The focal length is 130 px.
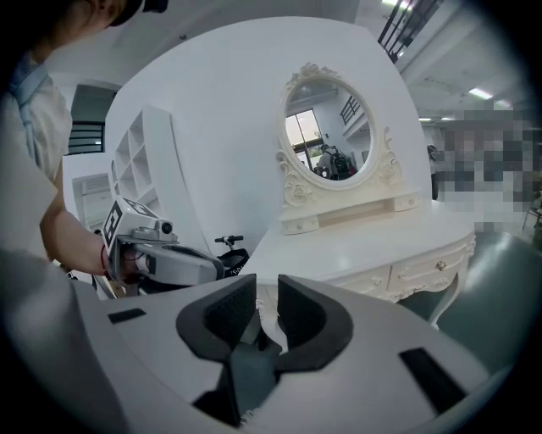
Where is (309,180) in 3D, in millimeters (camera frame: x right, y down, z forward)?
(201, -174, 625)

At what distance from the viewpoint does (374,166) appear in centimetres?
51.3

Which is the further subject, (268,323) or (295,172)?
(295,172)

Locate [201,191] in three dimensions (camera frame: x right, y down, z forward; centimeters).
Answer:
(-48.9, -17.2, 85.0)

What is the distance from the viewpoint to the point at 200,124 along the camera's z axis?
27.96 inches

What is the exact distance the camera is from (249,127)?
2.147ft

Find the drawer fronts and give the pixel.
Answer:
(422,272)

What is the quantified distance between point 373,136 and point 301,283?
0.783m

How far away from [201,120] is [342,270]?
1117 millimetres

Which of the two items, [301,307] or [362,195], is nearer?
[301,307]

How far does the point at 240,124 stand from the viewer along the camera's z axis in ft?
2.166

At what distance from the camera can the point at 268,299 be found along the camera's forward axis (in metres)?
0.415

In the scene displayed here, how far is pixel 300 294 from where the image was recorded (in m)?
0.077

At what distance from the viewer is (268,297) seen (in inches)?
16.22

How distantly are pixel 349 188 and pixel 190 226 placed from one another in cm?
105.2

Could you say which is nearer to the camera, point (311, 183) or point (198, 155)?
point (311, 183)

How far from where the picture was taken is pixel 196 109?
0.683m

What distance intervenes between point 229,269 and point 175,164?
2.785 feet
